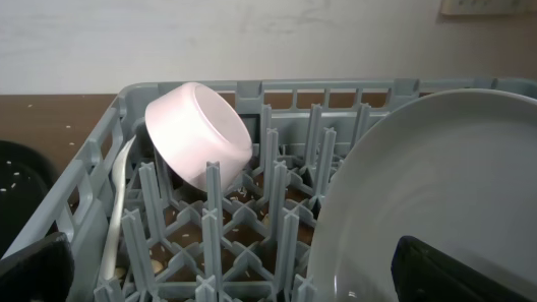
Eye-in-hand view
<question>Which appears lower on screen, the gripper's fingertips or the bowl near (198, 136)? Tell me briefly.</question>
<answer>The gripper's fingertips are lower in the image.</answer>
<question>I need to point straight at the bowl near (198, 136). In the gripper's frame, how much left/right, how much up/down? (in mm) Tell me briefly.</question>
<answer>It's 27 mm left and 55 mm down.</answer>
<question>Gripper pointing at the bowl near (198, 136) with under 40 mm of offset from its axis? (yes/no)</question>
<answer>no</answer>
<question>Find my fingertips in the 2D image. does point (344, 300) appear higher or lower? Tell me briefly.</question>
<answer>Point (344, 300) is lower in the 2D image.</answer>
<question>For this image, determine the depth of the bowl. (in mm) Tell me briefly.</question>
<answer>Estimated at 292 mm.</answer>
